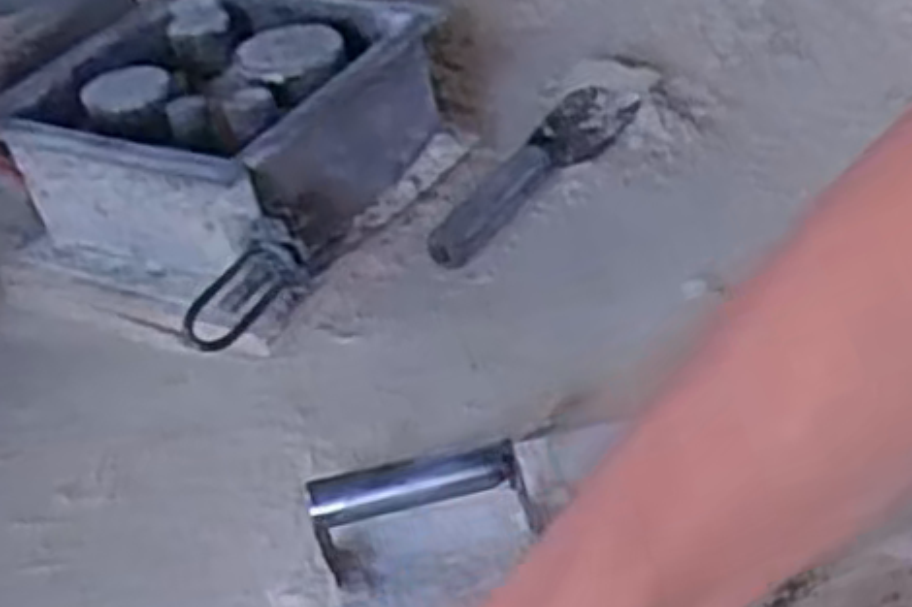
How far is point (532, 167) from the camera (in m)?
0.950
